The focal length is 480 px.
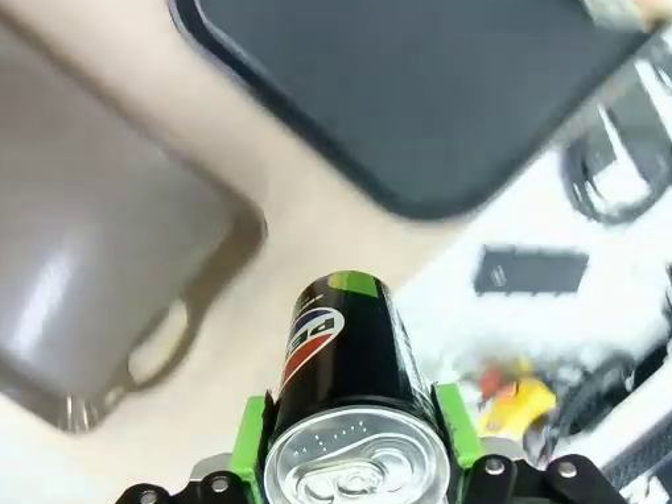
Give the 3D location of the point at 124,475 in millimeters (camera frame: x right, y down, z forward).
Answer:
(-224, 238, 437)

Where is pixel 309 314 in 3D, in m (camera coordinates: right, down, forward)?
(-0.010, 0.024, 0.179)

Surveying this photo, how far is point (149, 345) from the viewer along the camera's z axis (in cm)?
35.3

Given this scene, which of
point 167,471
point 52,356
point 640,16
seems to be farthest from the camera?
point 167,471

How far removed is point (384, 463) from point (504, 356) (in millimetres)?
545

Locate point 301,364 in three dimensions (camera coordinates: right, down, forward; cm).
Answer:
(-1.1, 3.6, 15.0)

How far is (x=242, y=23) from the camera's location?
0.257 meters

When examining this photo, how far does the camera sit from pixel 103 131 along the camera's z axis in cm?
27.3

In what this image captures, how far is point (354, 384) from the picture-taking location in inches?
5.08

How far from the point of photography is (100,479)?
0.437 meters

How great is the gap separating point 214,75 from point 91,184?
109 mm

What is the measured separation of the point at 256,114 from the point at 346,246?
11.2cm

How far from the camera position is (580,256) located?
552 millimetres

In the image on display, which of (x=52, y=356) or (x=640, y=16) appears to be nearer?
(x=640, y=16)

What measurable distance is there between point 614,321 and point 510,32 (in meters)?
0.515

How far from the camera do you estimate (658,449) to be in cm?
72.0

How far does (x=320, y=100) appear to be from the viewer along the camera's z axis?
0.938 ft

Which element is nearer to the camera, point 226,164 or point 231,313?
point 226,164

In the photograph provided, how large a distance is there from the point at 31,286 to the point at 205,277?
0.469 ft

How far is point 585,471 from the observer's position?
0.310 feet

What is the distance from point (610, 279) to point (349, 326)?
56.0 centimetres

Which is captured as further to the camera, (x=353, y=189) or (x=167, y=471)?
(x=167, y=471)

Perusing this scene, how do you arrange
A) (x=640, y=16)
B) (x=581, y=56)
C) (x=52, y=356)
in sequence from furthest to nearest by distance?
(x=52, y=356), (x=581, y=56), (x=640, y=16)
